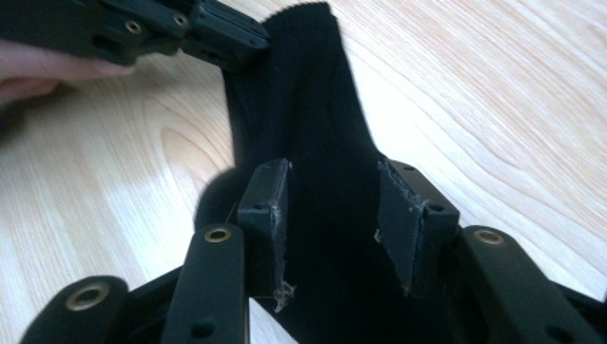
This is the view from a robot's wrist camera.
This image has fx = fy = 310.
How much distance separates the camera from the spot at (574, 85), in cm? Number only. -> 16.3
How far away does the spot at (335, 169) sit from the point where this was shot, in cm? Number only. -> 15.4
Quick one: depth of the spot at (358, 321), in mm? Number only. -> 118
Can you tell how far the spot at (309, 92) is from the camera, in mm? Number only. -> 171
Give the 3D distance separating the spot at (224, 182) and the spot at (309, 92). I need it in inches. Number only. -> 2.7
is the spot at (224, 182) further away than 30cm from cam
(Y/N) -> N.
